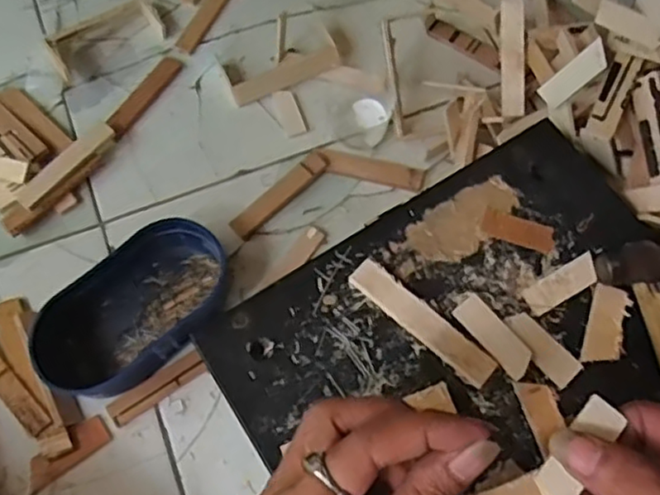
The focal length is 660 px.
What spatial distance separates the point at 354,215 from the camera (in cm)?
56.1

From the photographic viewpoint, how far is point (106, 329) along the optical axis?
52.4 cm

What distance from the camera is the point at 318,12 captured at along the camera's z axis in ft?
2.082

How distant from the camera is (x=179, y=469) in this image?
489 mm

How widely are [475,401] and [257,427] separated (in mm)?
126

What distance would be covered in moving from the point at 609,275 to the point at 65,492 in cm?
40.3

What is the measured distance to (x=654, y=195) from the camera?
43.1 cm

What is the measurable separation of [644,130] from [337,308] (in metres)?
0.249

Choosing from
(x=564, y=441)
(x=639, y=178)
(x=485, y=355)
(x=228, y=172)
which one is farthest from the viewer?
(x=228, y=172)

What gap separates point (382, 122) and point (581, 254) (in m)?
0.234

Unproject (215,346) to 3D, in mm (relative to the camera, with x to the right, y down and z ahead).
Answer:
(-67, 58, 389)

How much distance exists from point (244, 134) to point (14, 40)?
246 millimetres

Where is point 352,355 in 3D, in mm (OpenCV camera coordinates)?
(13, 63, 387)

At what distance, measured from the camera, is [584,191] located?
0.430 metres

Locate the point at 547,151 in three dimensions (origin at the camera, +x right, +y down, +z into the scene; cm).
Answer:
(14.4, -6.4, 43.9)

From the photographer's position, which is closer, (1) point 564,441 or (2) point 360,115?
(1) point 564,441

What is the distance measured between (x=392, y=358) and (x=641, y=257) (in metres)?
0.159

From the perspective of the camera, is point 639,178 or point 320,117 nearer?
point 639,178

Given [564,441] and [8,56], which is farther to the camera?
[8,56]

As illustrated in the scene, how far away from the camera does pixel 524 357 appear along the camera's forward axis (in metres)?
0.382

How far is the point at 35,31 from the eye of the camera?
633mm

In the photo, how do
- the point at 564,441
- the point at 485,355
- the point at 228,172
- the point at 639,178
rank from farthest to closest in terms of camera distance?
the point at 228,172, the point at 639,178, the point at 485,355, the point at 564,441

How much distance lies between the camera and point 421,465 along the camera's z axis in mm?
259
